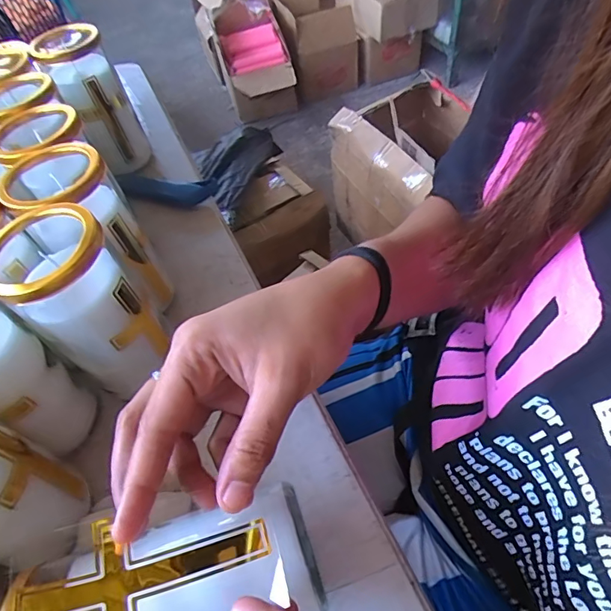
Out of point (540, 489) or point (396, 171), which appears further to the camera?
point (396, 171)

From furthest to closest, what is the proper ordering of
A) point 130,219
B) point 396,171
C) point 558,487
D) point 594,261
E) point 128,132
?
point 396,171 > point 128,132 > point 130,219 > point 558,487 > point 594,261

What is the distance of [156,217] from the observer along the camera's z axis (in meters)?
0.470

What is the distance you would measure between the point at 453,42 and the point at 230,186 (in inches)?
57.27

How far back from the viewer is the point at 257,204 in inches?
43.63

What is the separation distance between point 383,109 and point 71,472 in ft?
2.875

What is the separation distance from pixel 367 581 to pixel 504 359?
5.82 inches

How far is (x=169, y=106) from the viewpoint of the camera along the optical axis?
1875mm

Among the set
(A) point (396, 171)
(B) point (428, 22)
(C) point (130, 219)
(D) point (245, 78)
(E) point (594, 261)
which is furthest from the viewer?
(B) point (428, 22)

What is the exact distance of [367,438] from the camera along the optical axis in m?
0.472

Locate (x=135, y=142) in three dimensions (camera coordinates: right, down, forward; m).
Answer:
(-0.191, -0.183, 0.508)

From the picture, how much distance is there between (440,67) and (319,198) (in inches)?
50.72

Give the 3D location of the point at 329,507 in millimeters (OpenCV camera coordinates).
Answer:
(15, 127, 284)

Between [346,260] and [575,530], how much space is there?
17.2cm

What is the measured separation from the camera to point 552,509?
23.2 cm

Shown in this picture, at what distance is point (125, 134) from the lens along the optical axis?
49.5 cm

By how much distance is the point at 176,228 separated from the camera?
0.458m

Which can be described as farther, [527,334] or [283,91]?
[283,91]

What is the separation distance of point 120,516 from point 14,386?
0.452 feet

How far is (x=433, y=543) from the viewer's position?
1.332 ft

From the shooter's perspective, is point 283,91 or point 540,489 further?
point 283,91

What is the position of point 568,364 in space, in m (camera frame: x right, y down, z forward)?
(0.111, 0.025, 0.191)

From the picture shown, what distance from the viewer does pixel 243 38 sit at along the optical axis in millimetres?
1846
